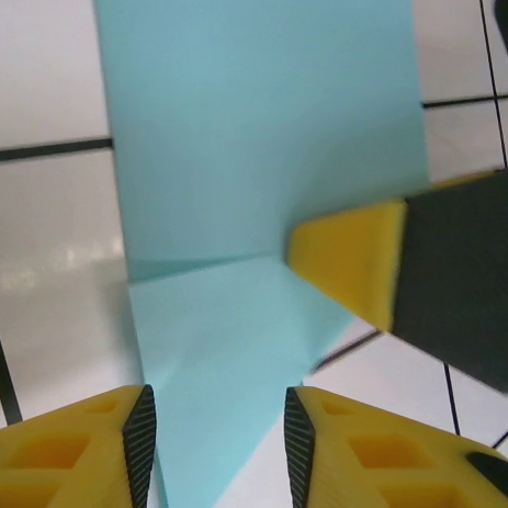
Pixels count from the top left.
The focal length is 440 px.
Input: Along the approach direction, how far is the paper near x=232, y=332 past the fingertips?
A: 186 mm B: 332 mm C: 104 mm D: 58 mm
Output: D
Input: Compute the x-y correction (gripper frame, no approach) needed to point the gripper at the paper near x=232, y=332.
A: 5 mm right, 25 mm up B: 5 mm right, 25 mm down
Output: B
